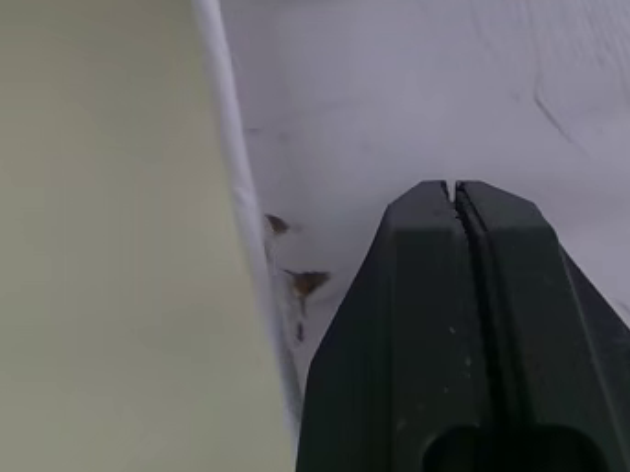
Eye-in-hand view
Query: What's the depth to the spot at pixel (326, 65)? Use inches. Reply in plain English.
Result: Looking through the camera, the spot at pixel (326, 65) is about 3.9 in away.
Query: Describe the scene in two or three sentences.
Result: A dark gripper with its two fingers nearly closed reaches in from the bottom right, over a pale, whitish surface with a raised edge. A few brown marks show near that edge. To the left is a plain, blurry yellowish-beige area.
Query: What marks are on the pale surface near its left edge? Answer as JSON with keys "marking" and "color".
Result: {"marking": "small irregular patches", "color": "brown"}
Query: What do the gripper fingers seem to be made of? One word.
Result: Plastic
